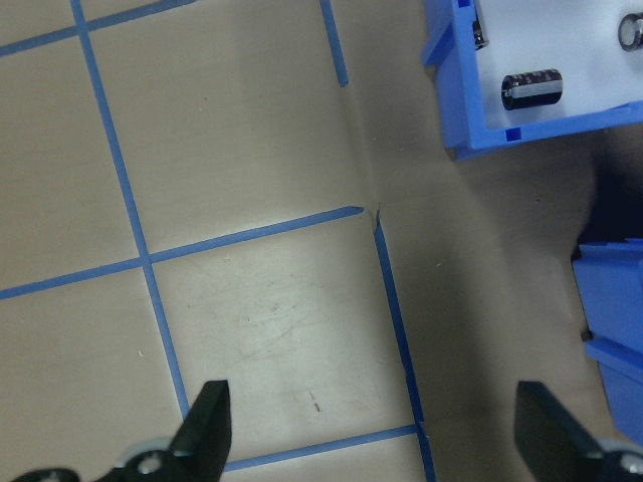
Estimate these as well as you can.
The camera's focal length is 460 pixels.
the point at (627, 405) distance from viewpoint	0.43 metres
sensor-to-point at (199, 48) distance	0.46 metres
Euclidean distance the point at (185, 189) to the point at (627, 405)	0.47 metres
